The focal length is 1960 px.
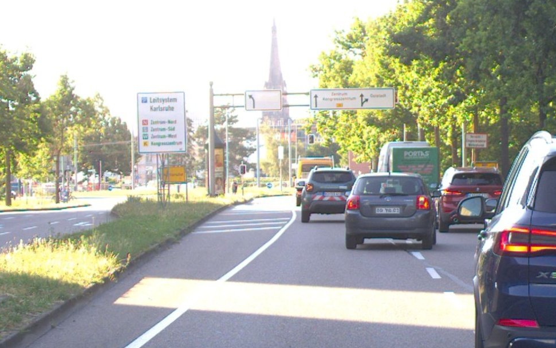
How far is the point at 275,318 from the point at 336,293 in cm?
423

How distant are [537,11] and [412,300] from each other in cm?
2970

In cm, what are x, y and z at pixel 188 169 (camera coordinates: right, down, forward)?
(-345, -15, 7542)

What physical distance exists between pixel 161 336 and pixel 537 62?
144 ft

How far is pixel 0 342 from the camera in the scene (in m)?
15.1

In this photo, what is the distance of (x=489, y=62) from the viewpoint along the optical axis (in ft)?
225

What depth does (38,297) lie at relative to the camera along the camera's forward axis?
1969 cm

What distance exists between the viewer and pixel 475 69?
72.3 meters

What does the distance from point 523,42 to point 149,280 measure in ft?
114

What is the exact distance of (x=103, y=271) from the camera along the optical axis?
24569 mm

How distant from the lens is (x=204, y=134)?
210 ft

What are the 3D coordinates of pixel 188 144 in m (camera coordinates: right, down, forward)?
(-2.93, -0.97, 64.38)

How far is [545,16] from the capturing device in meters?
49.0

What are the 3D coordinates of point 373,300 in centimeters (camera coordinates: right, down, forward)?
(113, 147, 2310)

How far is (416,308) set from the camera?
2161cm

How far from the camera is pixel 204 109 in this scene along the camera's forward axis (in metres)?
64.0

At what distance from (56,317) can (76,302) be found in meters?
1.65

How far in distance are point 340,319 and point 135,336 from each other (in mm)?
3069
